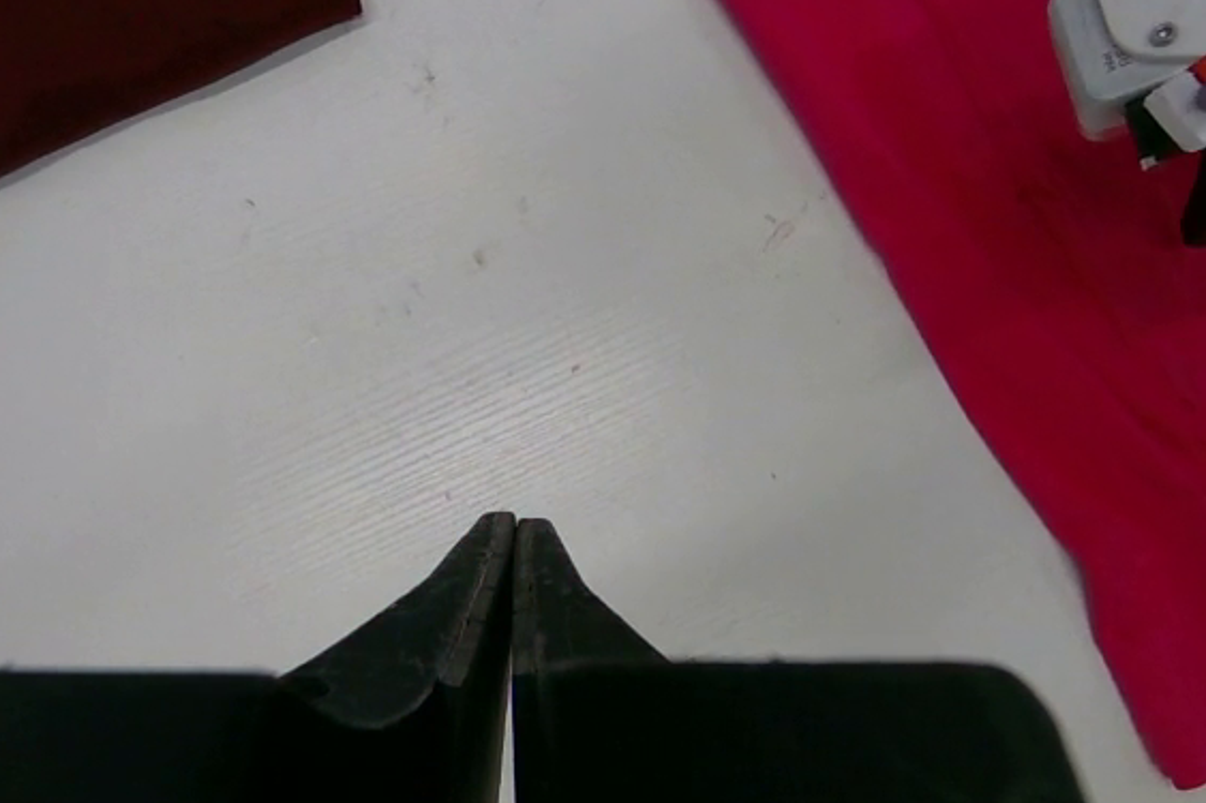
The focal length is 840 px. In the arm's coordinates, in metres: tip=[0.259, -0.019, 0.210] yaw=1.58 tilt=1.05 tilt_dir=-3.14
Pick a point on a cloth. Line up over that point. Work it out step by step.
Cloth: pixel (1080, 332)
Spot straight below the gripper: (532, 559)
Offset right in the image ≈ 0.228 m
Offset up in the image ≈ 0.093 m
Image right, in the arm's axes = (cos(yaw), sin(yaw)) = (cos(1.58), sin(1.58)) = (-0.009, 1.000)
Image up, in the arm's axes = (-sin(yaw), cos(yaw)) = (-1.000, -0.009)
Move = offset right · image right + offset up · image up = 0.228 · (-0.009, 1.000) + 0.093 · (-1.000, -0.009) = (-0.095, 0.227) m
Target = tip + move = (0.259, -0.019) + (-0.095, 0.227) = (0.164, 0.208) m
Distance to move = √((-0.095)² + 0.227²) = 0.246 m
Lined up to begin with (within 0.02 m)? 0.246 ≥ 0.02, so no
